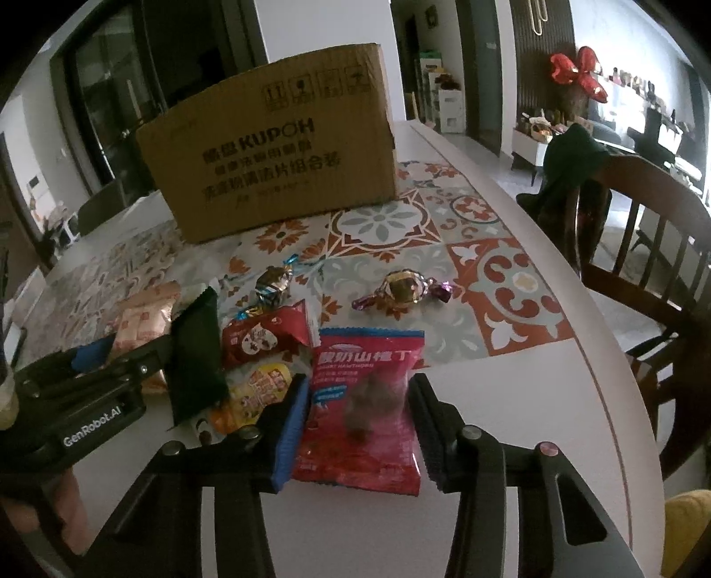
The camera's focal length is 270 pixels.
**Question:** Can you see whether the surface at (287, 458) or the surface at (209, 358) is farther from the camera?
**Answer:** surface at (209, 358)

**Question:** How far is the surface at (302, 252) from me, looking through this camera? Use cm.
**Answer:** 21.4

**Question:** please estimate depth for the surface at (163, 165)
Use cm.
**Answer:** 18.3

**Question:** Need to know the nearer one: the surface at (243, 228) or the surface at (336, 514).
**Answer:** surface at (336, 514)

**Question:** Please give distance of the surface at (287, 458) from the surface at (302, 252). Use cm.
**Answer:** 16.7

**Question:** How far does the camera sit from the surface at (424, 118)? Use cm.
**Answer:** 293.1

